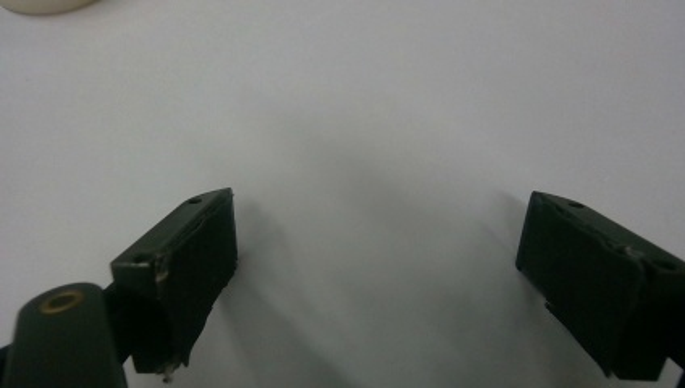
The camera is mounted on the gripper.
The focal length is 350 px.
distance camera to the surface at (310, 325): 10 centimetres
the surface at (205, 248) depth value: 8 centimetres
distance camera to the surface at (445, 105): 13 centimetres
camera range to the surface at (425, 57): 15 centimetres
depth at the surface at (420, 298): 10 centimetres
